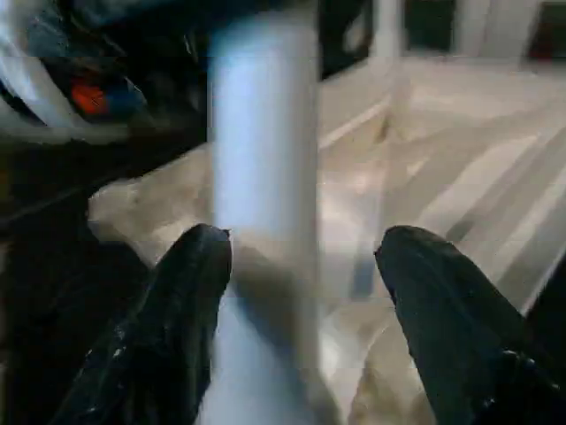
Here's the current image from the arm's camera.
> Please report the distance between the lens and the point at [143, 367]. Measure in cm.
5.9 cm.
